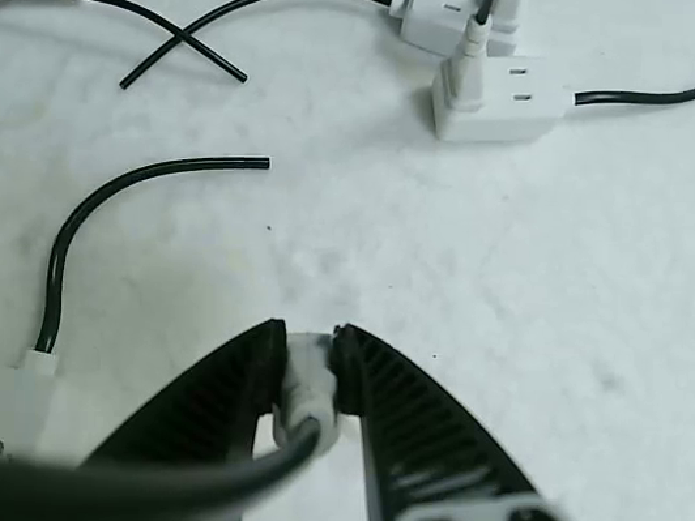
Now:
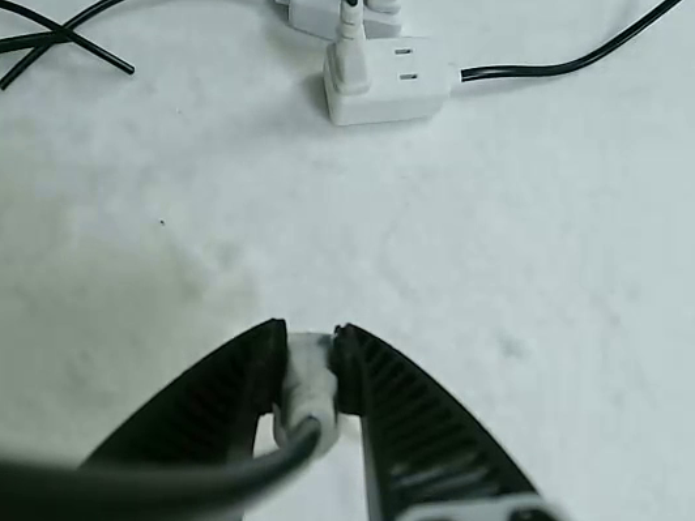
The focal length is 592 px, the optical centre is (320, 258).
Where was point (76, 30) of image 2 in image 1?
[195, 35]
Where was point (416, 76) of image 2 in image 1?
[530, 97]
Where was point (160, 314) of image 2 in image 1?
[258, 314]
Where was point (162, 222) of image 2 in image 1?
[269, 228]
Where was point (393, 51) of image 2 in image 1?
[508, 71]
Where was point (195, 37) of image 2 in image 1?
[307, 46]
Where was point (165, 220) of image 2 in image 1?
[271, 225]
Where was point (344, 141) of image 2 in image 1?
[448, 157]
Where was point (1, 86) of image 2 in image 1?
[123, 86]
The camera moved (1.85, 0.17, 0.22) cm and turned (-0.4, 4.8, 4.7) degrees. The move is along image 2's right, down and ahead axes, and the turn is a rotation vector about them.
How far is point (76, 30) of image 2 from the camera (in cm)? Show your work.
Match in image 1: (195, 35)
Lens distortion: small
With the camera's turn undone = (195, 35) rotated by (0.4, -4.8, -4.7) degrees = (123, 38)
Parallax in x = 123 - 76 = 47 px
Pixels from centre = 123 - 320 = -197 px
Depth = (focal length * move right - pixels from centre * move ahead) / parallax = (592 * 1.85 - (-197) * 0.22) / 47 = (1095.2 - (-43.34)) / 47 = 1138.54 / 47 = 24.2 cm
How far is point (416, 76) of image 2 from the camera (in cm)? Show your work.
Match in image 1: (530, 97)
Lens distortion: small
With the camera's turn undone = (530, 97) rotated by (0.4, -4.8, -4.7) degrees = (462, 82)
Parallax in x = 462 - 416 = 46 px
Pixels from centre = 462 - 320 = 142 px
Depth = (focal length * move right - pixels from centre * move ahead) / parallax = (592 * 1.85 - 142 * 0.22) / 46 = (1095.2 - 31.24) / 46 = 1063.96 / 46 = 23.1 cm
